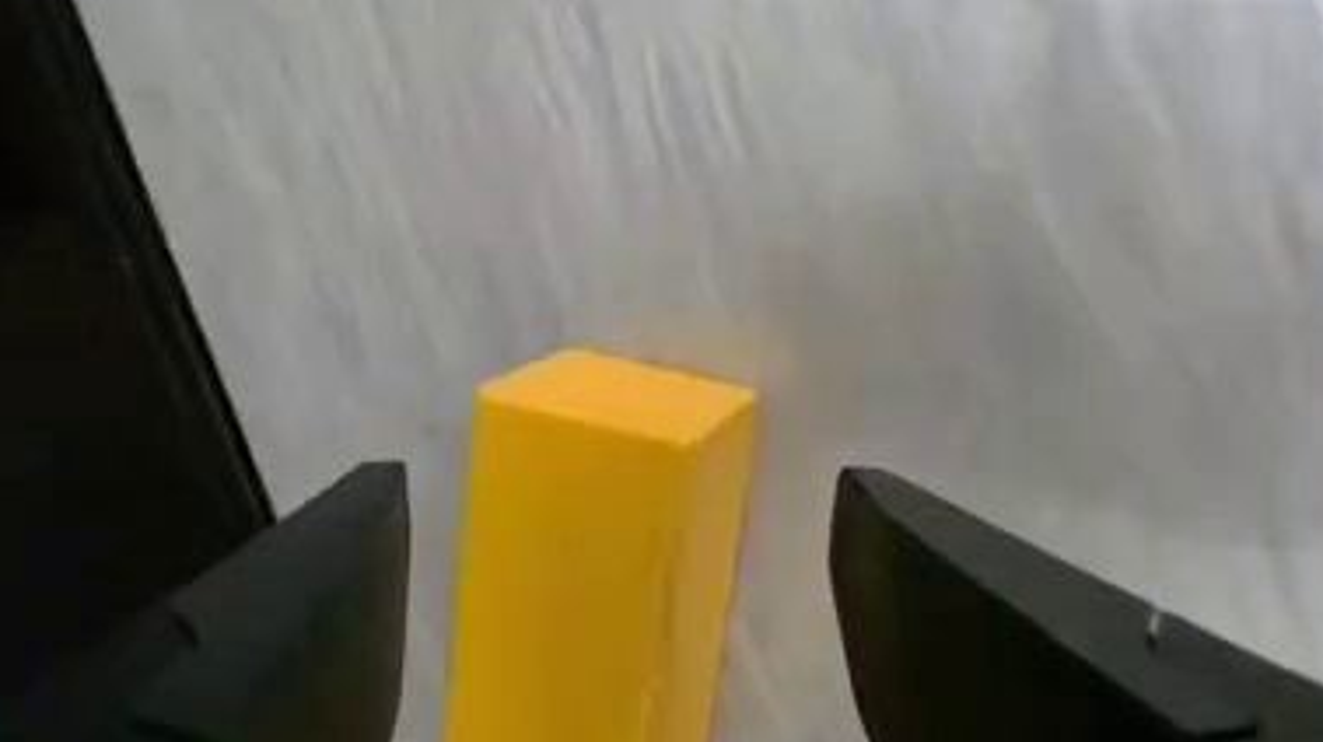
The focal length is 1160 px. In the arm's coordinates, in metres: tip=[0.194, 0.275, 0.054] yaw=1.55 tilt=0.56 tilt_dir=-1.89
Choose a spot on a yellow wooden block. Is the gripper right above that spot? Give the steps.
Yellow wooden block: at (600, 600)
Where the gripper would land: (823, 388)
Gap right in the picture: about -0.016 m
Gap up in the picture: about -0.021 m
Picture right, in the arm's axes = (cos(yaw), sin(yaw)) = (cos(1.55), sin(1.55)) = (0.021, 1.000)
Picture up, in the arm's axes = (-sin(yaw), cos(yaw)) = (-1.000, 0.021)
Move = gap right * picture right + gap up * picture up = -0.016 * (0.021, 1.000) + (-0.021) * (-1.000, 0.021) = (0.021, -0.016) m
Target = tip + move = (0.194, 0.275) + (0.021, -0.016) = (0.215, 0.259) m
Length of the move = sqrt(0.021^2 + (-0.016)^2) = 0.026 m
Lined up (within 0.02 m)? 0.026 >= 0.02, so no
